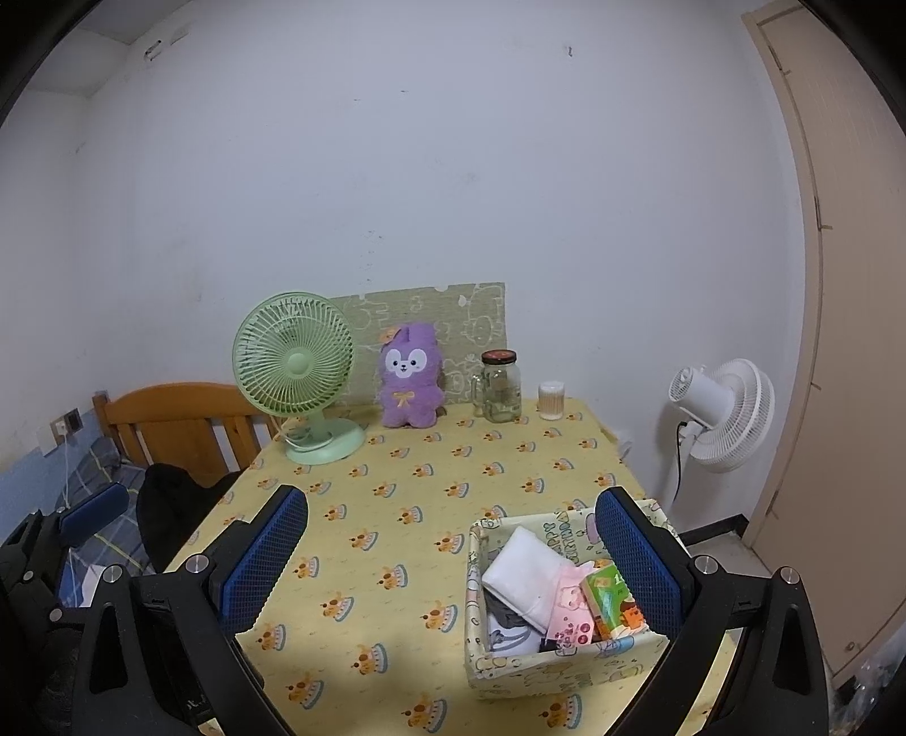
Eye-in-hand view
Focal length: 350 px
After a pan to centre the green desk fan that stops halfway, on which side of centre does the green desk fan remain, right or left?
left
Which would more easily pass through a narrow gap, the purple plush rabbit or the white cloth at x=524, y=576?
the white cloth
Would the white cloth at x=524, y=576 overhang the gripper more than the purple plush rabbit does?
no
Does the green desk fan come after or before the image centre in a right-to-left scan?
after
